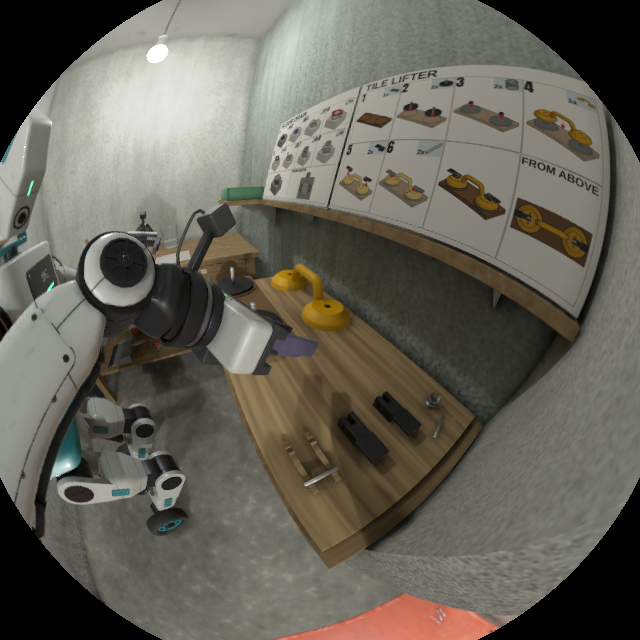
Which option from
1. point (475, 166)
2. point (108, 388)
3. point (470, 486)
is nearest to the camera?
point (470, 486)

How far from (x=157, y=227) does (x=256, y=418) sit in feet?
4.986

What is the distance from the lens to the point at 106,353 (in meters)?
0.976

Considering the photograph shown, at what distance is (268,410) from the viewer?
0.967ft

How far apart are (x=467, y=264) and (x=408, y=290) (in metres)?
0.210

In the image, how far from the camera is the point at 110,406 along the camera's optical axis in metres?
0.478

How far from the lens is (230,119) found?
3.019ft

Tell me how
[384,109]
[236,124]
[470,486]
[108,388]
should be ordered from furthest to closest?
[236,124] → [108,388] → [384,109] → [470,486]

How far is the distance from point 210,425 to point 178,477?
574 millimetres

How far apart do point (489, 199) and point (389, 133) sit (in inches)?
7.72

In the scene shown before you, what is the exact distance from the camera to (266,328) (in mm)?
165

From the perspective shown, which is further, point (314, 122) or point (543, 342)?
point (314, 122)

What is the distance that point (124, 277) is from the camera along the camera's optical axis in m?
0.087

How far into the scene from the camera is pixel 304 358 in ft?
1.298

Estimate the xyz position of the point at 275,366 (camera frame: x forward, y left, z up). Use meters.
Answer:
(0.371, 0.079, -0.083)

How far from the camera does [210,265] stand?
3.084 feet

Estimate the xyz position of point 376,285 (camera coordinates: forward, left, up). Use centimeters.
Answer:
(47.3, -12.8, 7.8)

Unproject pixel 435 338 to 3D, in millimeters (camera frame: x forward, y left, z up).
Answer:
(367, -219, -35)

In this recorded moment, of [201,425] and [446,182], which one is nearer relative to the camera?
[446,182]

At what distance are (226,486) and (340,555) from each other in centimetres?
93.6

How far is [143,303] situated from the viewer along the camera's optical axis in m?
0.105

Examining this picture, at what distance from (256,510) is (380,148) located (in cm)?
127.0

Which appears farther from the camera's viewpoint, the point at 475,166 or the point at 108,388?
the point at 108,388
